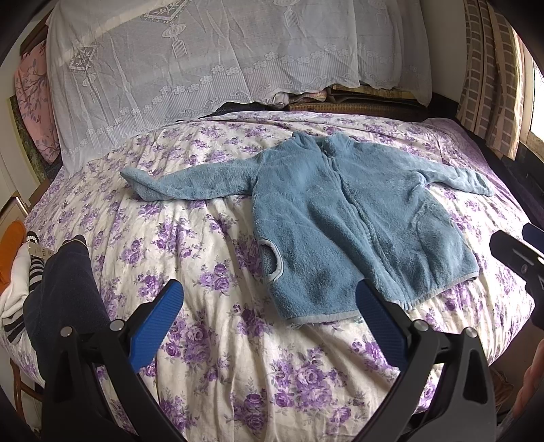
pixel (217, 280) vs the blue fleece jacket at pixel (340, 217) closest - pixel (217, 280)
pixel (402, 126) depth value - 20.5 inches
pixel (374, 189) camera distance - 12.9 inches
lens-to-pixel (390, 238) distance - 10.0 inches
